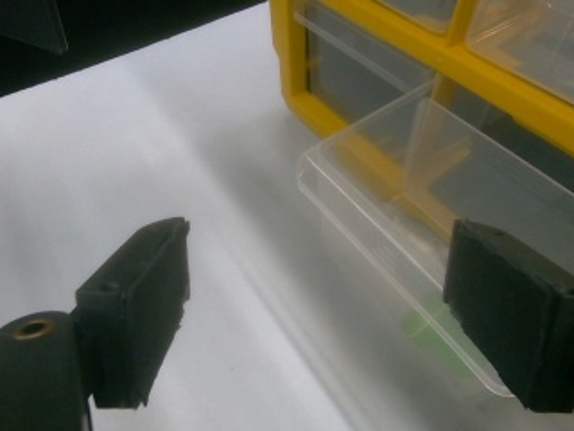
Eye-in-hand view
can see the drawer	YES
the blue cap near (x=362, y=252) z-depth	Not in this picture
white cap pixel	No white cap visible
